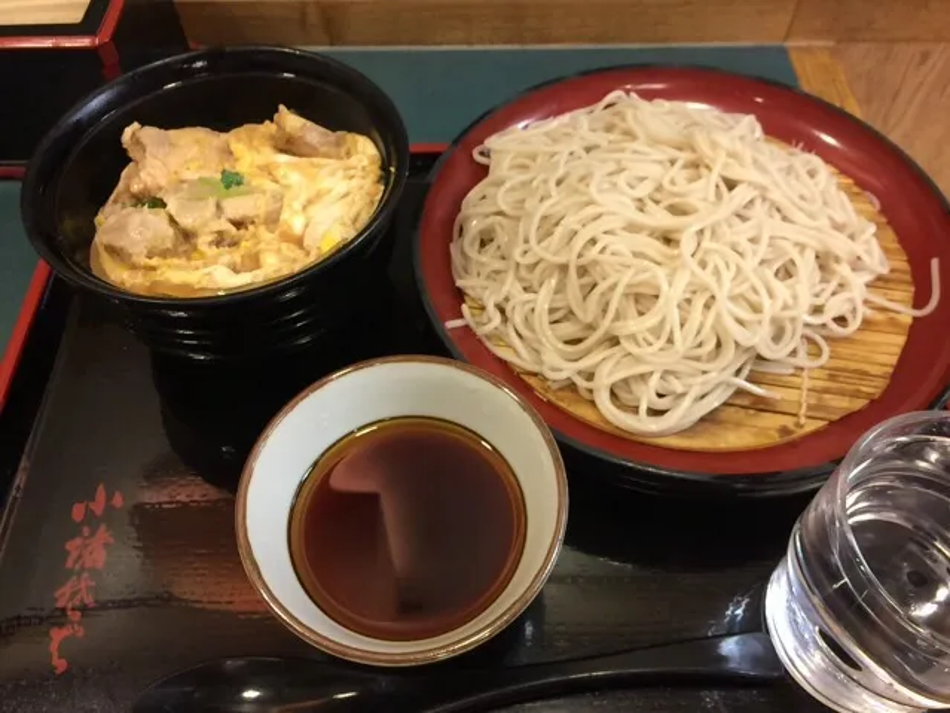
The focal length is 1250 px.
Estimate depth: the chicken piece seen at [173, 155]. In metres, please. Approx. 0.461 m.
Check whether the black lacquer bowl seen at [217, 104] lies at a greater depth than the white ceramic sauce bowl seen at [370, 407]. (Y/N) Y.
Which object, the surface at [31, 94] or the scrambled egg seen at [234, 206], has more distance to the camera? The surface at [31, 94].
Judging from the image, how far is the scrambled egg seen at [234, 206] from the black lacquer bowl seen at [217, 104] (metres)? Approx. 0.059 m.
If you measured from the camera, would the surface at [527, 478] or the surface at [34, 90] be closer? The surface at [527, 478].
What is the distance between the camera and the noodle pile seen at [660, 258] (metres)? Approx. 0.467 m.
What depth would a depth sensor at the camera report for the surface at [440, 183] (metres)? Approx. 0.491 m.
